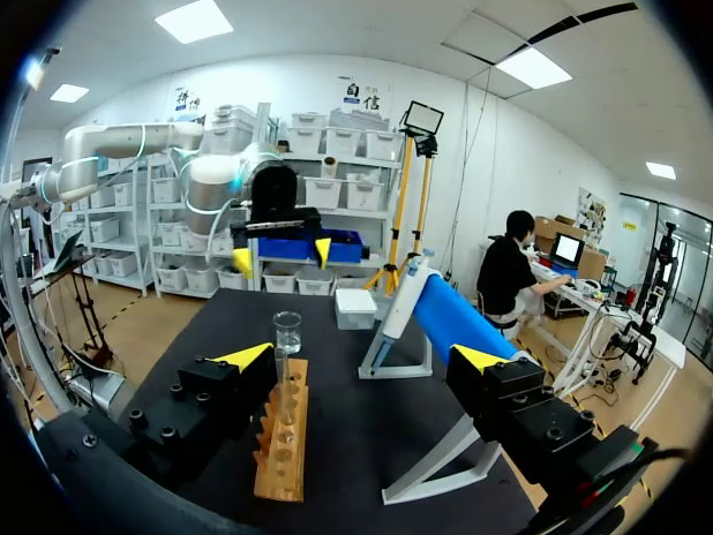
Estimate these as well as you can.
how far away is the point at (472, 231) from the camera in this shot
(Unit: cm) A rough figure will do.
262 cm

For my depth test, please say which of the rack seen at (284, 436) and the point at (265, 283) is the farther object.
The point at (265, 283)

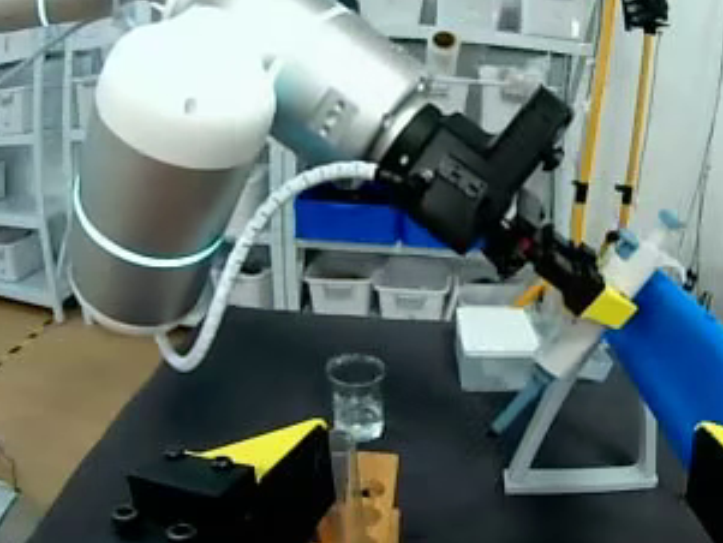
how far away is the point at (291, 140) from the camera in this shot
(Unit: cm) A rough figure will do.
31 cm

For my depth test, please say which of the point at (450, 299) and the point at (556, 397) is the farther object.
The point at (450, 299)

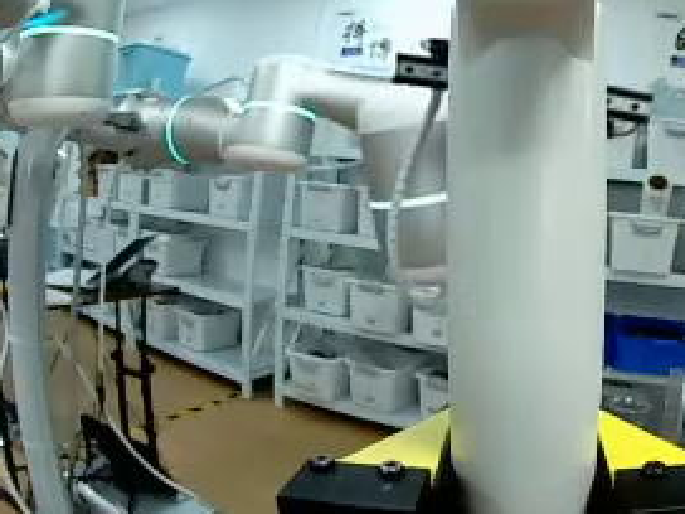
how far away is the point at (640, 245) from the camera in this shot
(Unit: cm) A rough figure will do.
182 cm

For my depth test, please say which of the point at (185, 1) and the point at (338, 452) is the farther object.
The point at (185, 1)

